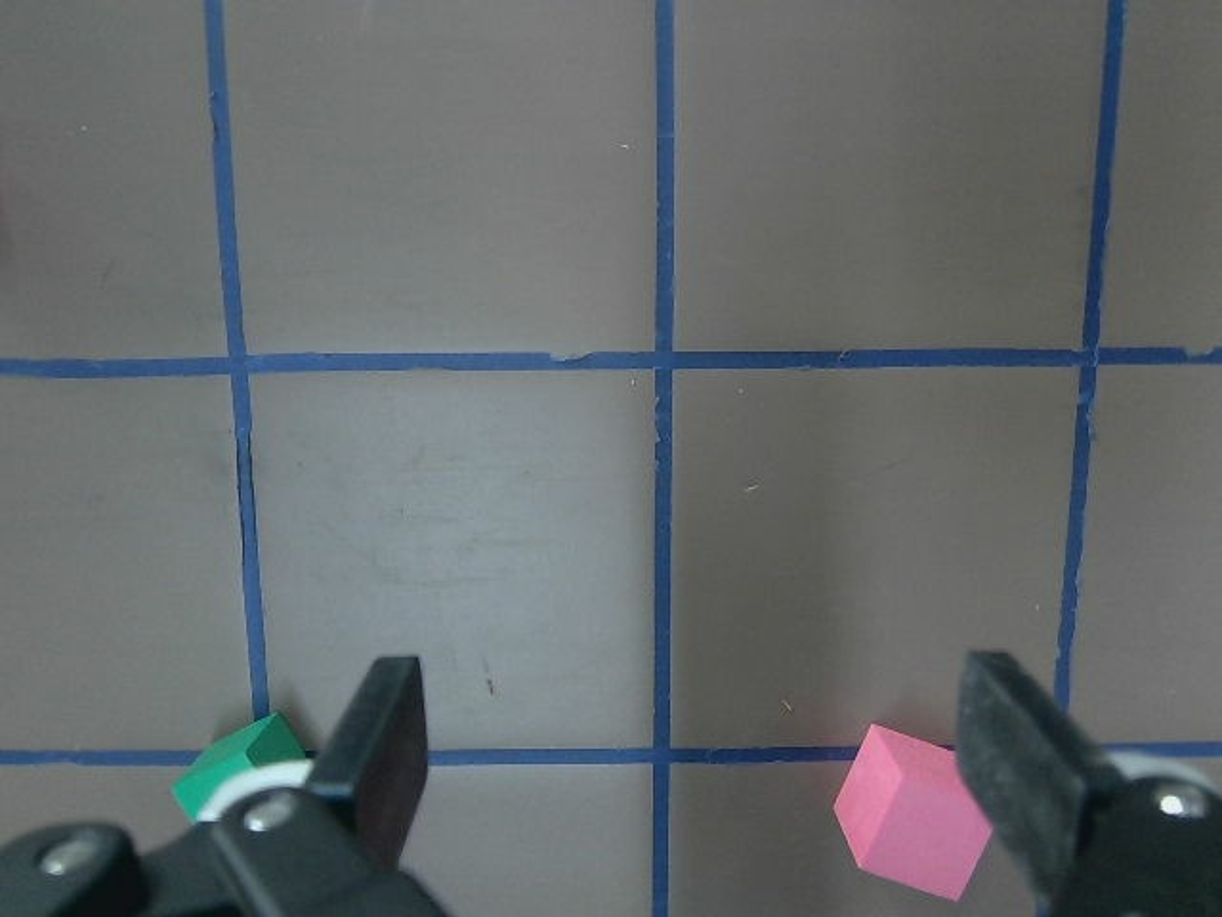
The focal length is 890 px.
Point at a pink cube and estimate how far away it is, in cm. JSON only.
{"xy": [913, 826], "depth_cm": 47.2}
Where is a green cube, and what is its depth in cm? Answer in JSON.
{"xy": [264, 744], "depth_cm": 50.4}
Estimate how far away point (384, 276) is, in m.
0.491
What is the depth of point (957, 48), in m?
0.473
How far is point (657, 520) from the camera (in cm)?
51.3
